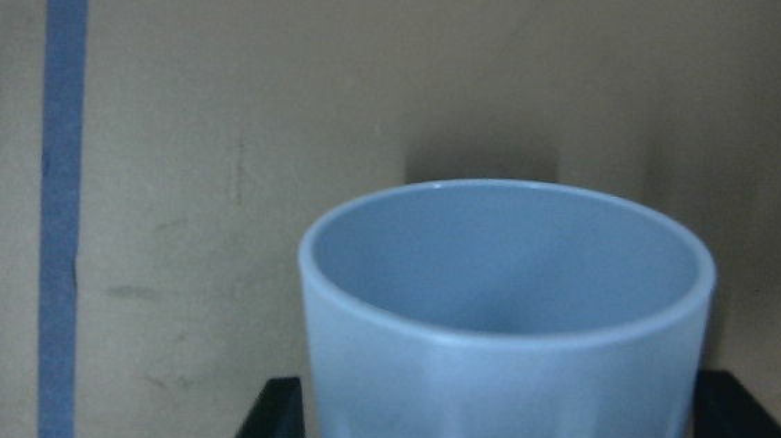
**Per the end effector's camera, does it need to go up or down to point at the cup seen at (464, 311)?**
up

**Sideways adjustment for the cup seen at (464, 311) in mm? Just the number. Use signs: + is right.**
-8

